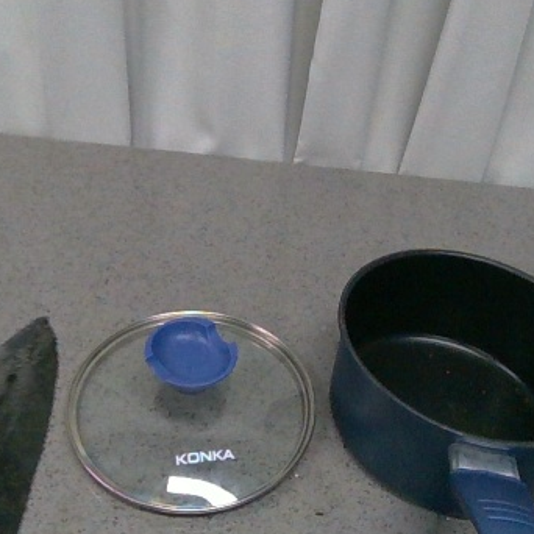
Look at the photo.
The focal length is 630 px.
Please find the distance between the pot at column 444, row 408 and the gripper's fingertips. In cm, please. A rough figure will do. Return JSON.
Answer:
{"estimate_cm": 38}
Horizontally speaking, is the lid at column 189, row 408 right of the tool tip? Return JSON.
Answer:
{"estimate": false}
If the hand keeps moving straight where it points, how far until the fingertips are level with the lid at column 189, row 408 (cm)? A rough figure will do. Return JSON.
Answer:
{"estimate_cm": 23}
Which direction, up or down in its own view, must the hand go to point right at the lid at column 189, row 408? Return JSON.
Answer:
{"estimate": "down"}
